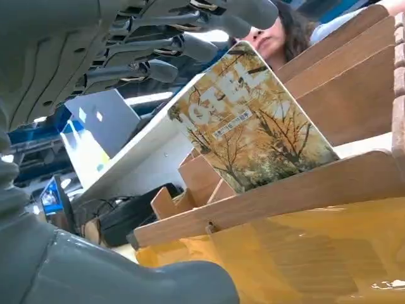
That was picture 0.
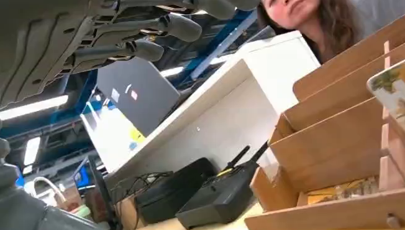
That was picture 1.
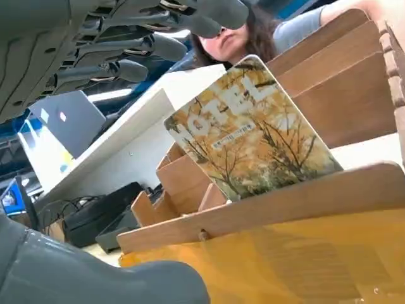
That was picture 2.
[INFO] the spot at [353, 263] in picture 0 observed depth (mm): 97
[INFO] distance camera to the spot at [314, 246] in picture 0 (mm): 106
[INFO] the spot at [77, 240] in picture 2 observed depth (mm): 774
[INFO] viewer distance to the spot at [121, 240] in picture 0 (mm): 819
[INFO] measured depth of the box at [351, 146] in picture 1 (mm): 196
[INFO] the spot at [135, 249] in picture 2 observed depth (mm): 200
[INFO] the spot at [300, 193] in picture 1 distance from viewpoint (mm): 233
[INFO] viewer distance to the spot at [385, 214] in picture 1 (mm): 120
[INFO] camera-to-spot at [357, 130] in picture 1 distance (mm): 190
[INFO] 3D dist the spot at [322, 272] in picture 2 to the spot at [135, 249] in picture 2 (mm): 133
